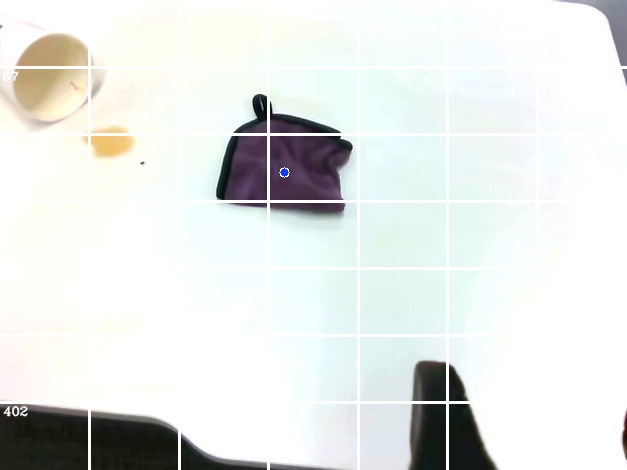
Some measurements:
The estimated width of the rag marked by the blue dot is 11.8 centimeters.
